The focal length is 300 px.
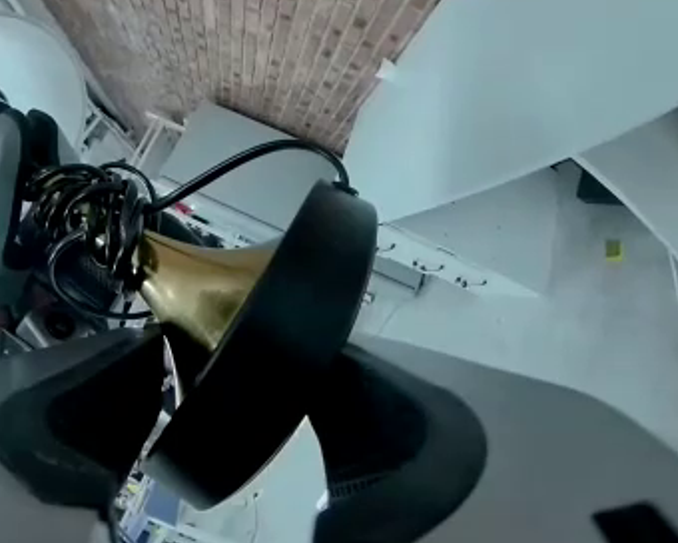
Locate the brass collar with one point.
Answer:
(200, 284)

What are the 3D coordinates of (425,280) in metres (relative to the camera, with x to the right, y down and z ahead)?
(0.471, 0.056, 1.765)

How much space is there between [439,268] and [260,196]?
87.1 cm

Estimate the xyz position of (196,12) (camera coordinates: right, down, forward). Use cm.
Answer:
(-47.6, -96.4, 76.6)

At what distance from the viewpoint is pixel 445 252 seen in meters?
0.906

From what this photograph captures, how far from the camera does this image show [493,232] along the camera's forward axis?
960 millimetres

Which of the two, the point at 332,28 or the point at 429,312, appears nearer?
the point at 332,28

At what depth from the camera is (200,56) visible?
3.414ft

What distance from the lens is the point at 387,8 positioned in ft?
2.256

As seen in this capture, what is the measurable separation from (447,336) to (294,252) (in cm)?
151.2

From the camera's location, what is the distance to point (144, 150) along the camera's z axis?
1746mm

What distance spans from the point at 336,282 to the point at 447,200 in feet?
1.371

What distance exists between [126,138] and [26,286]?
3095mm

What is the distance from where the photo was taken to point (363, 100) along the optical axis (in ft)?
3.773

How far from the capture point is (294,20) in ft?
2.565

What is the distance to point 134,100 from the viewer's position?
5.440 ft

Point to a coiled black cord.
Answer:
[74, 214]

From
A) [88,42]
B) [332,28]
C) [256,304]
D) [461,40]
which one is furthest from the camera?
[88,42]

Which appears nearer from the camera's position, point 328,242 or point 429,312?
point 328,242
